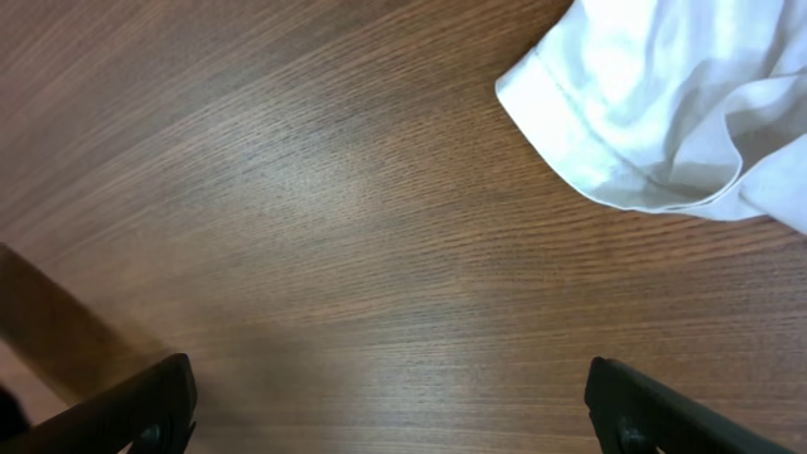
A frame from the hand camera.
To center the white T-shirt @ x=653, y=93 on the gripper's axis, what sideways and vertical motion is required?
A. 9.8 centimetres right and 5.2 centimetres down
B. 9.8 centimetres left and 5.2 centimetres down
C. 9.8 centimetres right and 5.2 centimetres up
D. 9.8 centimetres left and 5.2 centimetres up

C

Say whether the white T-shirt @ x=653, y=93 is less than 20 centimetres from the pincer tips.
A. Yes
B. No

A

